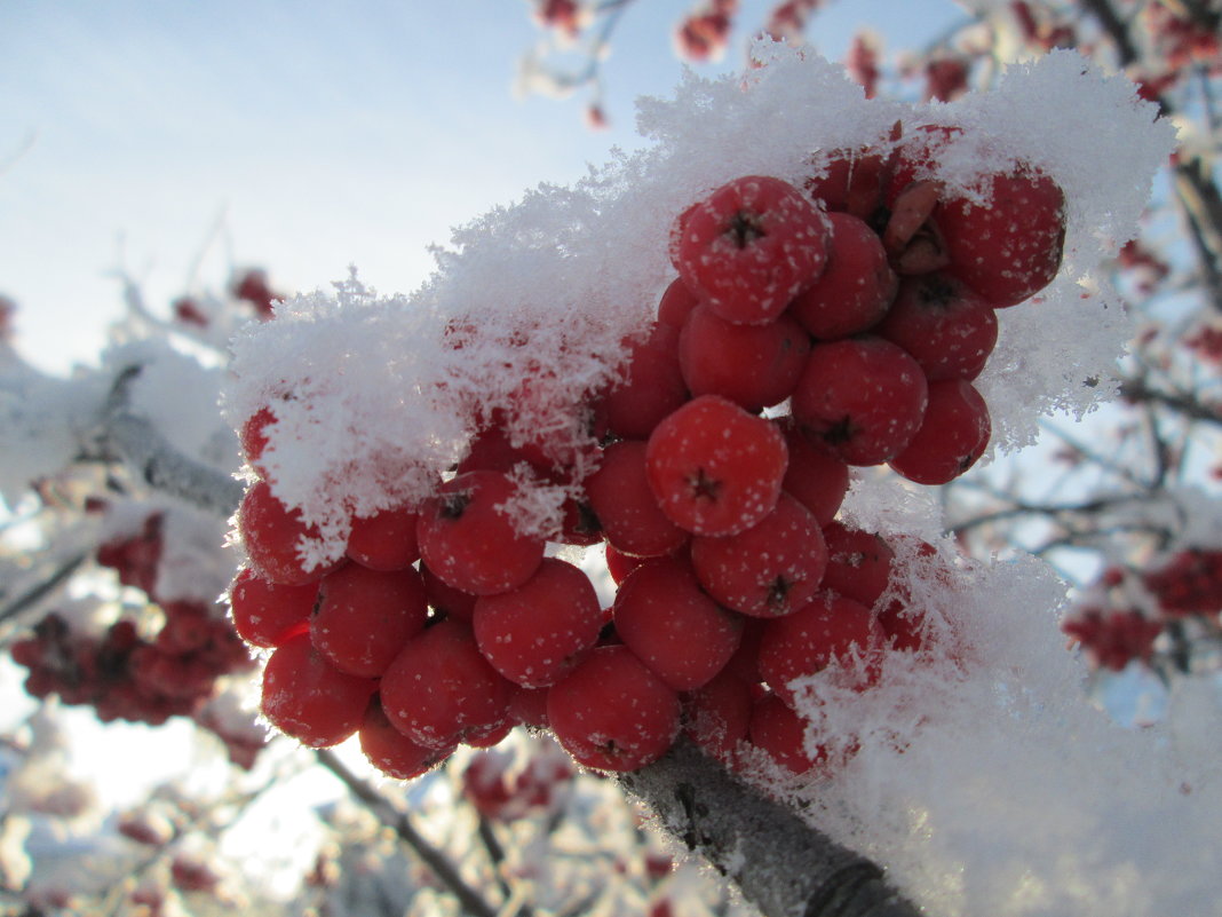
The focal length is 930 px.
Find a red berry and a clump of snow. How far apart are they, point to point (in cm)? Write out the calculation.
Red berry: pixel (752, 248), depth ≈ 5.5 cm
Clump of snow: pixel (613, 277), depth ≈ 6.7 cm
Gap in the image plane ≈ 0.8 cm
Depth gap = 6.7 - 5.5 = 1.2 cm
Total distance = √(gap in the image plane² + depth gap²) = √(0.8² + 1.2²) = 1.4 cm
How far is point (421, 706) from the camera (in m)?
0.062
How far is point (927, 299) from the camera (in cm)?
6.1
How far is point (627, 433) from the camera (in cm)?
6.5
